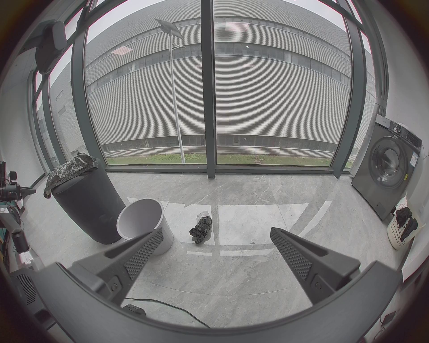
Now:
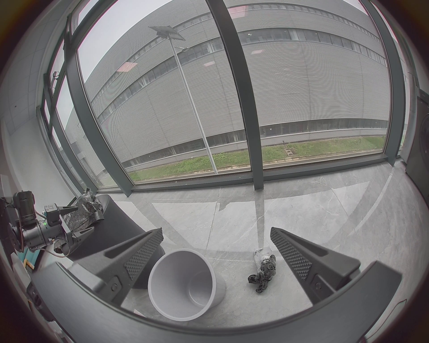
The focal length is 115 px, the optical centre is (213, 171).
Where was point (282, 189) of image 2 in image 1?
[229, 180]
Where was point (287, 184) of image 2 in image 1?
[233, 177]
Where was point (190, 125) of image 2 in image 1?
[167, 120]
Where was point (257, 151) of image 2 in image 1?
[210, 147]
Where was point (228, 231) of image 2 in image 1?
[182, 202]
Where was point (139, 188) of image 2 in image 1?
[112, 168]
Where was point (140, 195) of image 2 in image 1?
[112, 174]
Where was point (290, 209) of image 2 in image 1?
[230, 193]
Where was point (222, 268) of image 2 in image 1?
[173, 226]
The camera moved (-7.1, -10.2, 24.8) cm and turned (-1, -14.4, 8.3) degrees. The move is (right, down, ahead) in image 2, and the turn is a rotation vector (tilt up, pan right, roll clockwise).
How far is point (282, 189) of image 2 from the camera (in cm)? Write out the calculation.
Same point in image 1: (229, 180)
Lens distortion: too large to triangulate
Depth ≈ 69.1 cm
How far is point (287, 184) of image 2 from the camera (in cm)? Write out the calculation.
Same point in image 1: (233, 177)
Lens distortion: too large to triangulate
Depth ≈ 71.4 cm
